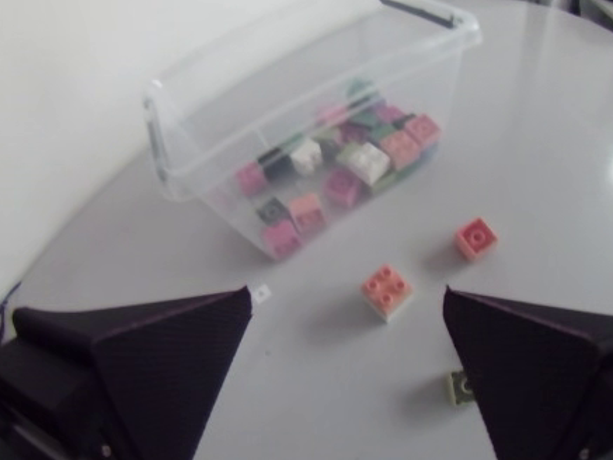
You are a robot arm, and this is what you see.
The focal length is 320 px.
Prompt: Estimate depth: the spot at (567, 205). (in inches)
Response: 10.6 in

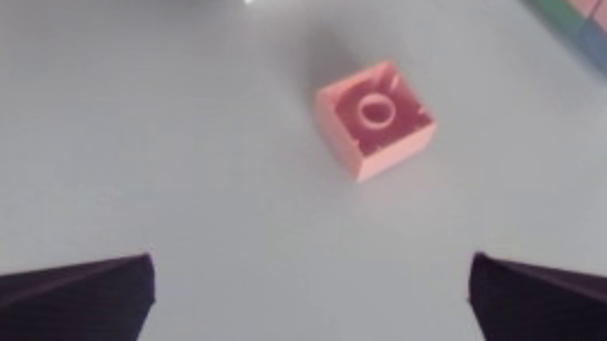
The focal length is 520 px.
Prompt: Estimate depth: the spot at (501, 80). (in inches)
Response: 8.3 in

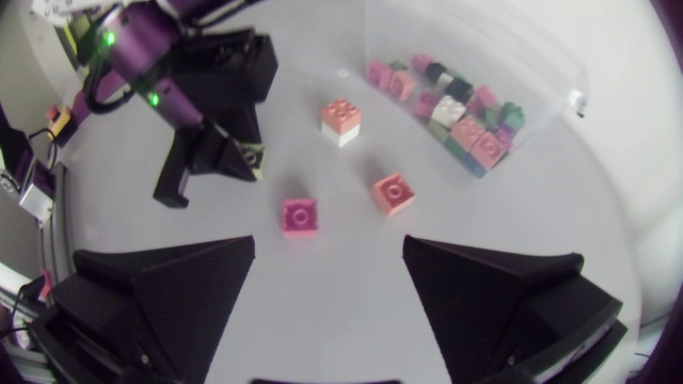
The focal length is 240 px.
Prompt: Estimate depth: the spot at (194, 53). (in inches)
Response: 4.8 in

